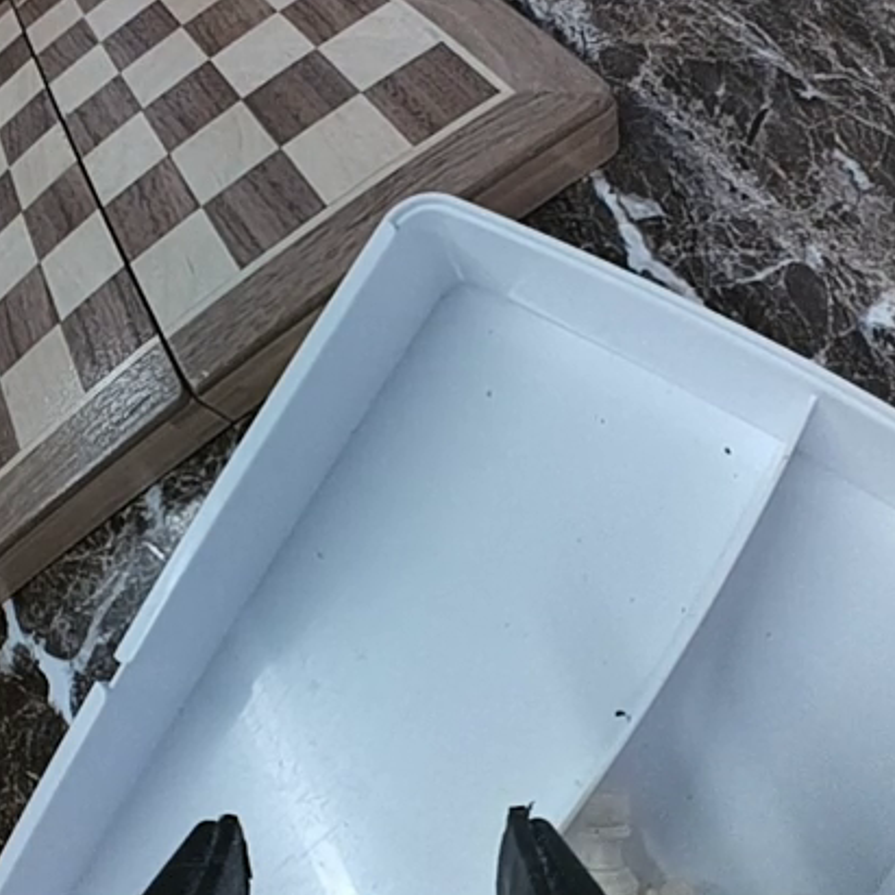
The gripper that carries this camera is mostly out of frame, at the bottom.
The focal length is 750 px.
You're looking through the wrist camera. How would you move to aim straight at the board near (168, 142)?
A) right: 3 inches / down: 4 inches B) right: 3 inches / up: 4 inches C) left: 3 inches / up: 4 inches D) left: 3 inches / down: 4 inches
C) left: 3 inches / up: 4 inches

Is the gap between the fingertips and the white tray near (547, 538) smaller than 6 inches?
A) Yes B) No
A) Yes

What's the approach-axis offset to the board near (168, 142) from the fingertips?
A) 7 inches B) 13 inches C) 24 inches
A) 7 inches

